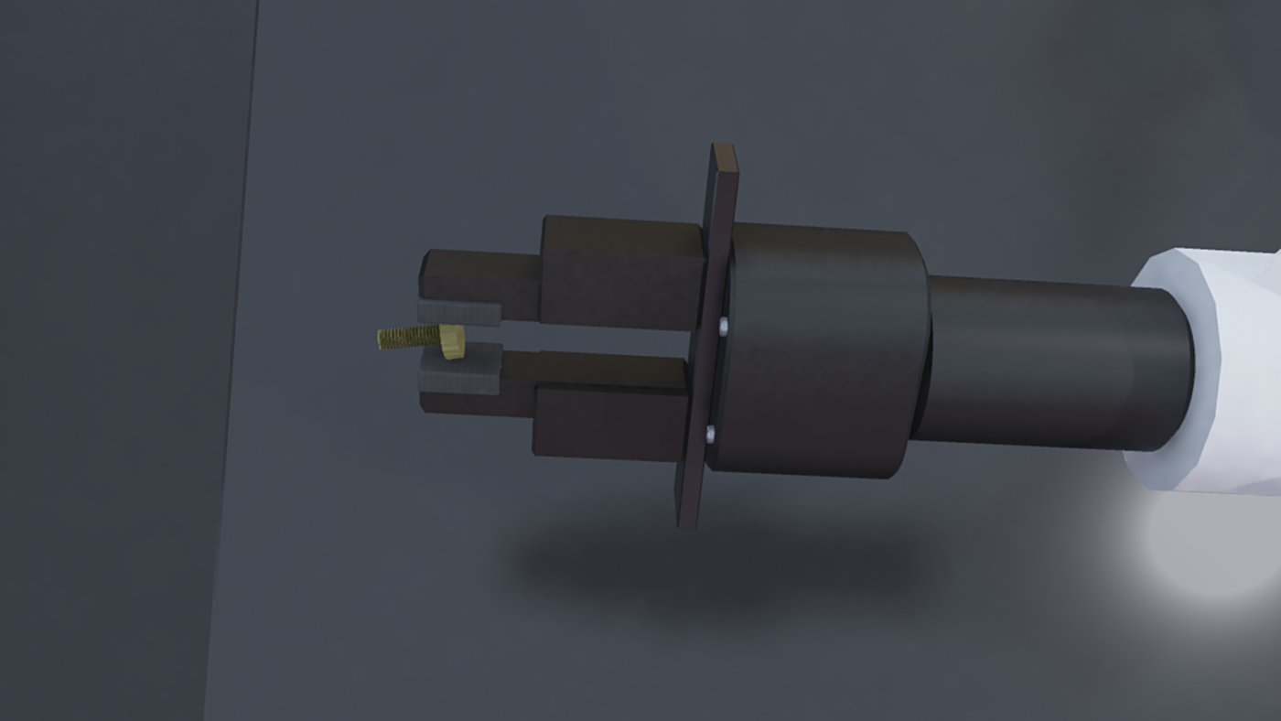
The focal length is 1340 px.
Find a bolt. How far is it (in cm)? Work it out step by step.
Location: (425, 337)
Edge pixels: (378, 341), (464, 341)
Apparent size = 464 − 378 = 86 px
Actual size ≈ 2.5 cm
Depth = focal length × actual size / apparent size = 1340 × 2.5 / 86 = 39.0 cm
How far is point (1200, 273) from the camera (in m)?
0.365
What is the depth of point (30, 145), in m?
1.425
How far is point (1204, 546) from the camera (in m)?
0.530
